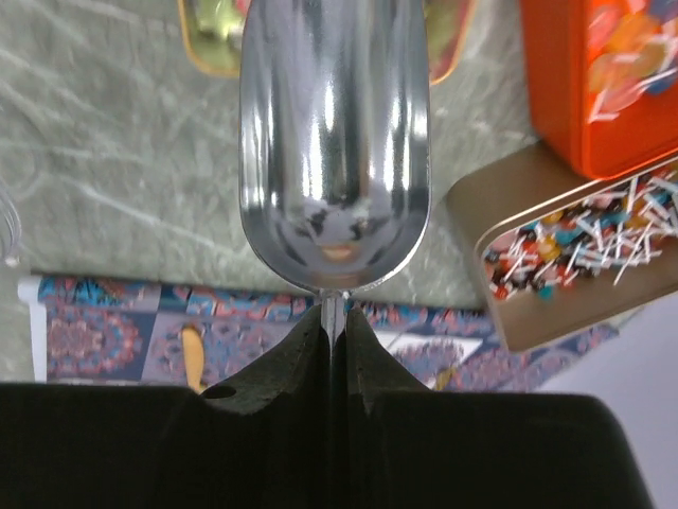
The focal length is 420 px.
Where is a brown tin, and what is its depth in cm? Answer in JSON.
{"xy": [477, 212], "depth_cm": 27.9}
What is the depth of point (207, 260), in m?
0.305
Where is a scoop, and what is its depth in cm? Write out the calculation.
Location: (334, 159)
Edge pixels: (240, 173), (429, 171)
Apparent size = sqrt((429 - 240)^2 + (173 - 171)^2) = 189 px
Real size ≈ 5.7 cm
Distance = focal length * real size / apparent size = 420 * 5.7 / 189 = 12.7 cm
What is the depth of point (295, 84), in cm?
11.8
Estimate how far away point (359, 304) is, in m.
0.374
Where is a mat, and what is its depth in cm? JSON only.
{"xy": [106, 329], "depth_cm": 33.2}
